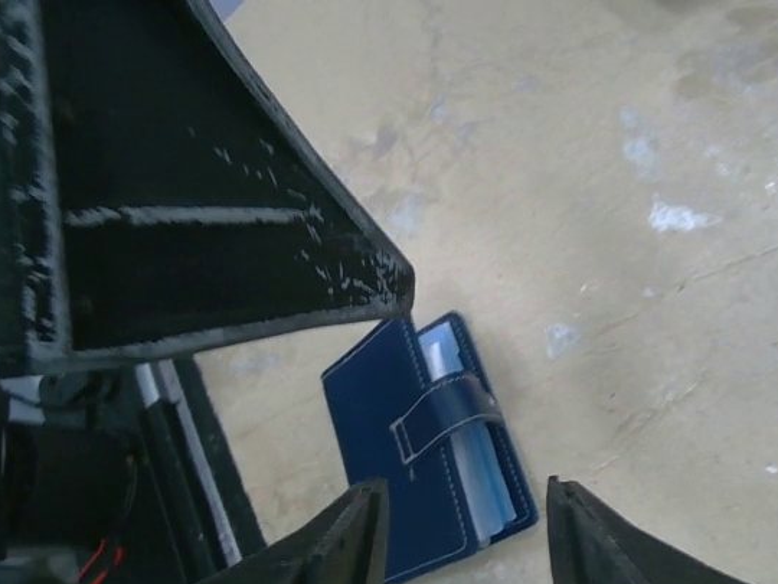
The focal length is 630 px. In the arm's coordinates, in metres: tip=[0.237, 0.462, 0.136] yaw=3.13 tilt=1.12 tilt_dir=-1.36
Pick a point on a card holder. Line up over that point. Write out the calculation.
Card holder: pixel (421, 428)
Where the gripper would land: (591, 531)
Gap right in the picture ~ -0.056 m
Gap up in the picture ~ 0.039 m
Picture right, in the arm's axes = (cos(yaw), sin(yaw)) = (cos(3.13), sin(3.13)) = (-1.000, 0.012)
Picture up, in the arm's axes = (-sin(yaw), cos(yaw)) = (-0.012, -1.000)
Move = gap right * picture right + gap up * picture up = -0.056 * (-1.000, 0.012) + 0.039 * (-0.012, -1.000) = (0.056, -0.040) m
New position = tip + move = (0.237, 0.462) + (0.056, -0.040) = (0.293, 0.422) m
Distance to move = sqrt(0.056**2 + (-0.040)**2) = 0.069 m
Lined up already (within 0.02 m)? 0.069 >= 0.02, so no
